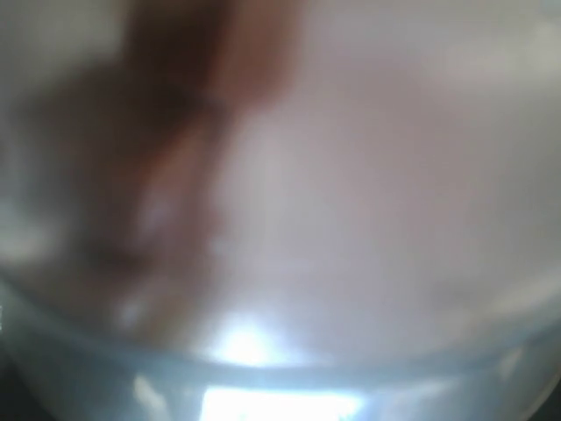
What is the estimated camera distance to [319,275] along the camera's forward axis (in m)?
0.12

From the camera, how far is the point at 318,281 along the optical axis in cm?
12.4
